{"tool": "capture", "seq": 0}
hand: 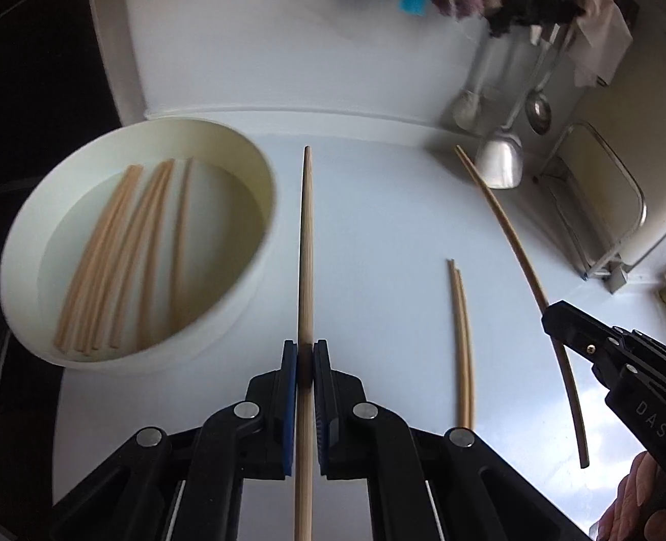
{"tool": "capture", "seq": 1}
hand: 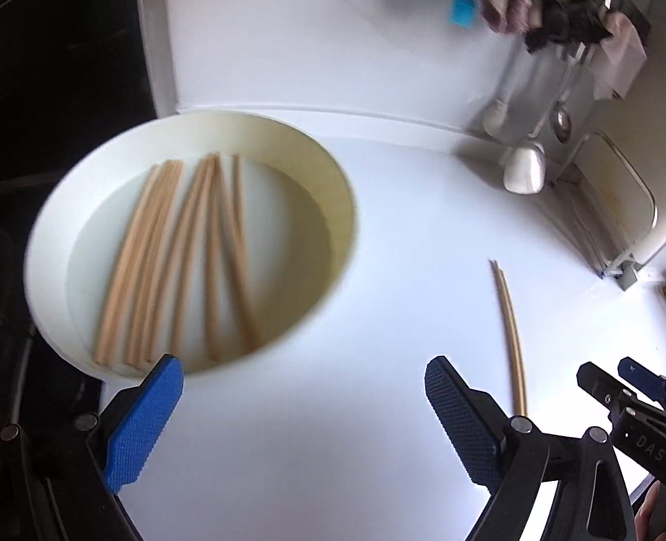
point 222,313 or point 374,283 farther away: point 374,283
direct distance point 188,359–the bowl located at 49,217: 18.9cm
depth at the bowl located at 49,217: 19.2cm
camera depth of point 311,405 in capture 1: 22.5cm
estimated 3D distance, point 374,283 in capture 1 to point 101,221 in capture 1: 28.4cm
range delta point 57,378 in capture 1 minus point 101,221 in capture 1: -6.9cm
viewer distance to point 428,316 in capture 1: 28.7cm
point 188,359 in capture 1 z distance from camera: 20.0cm
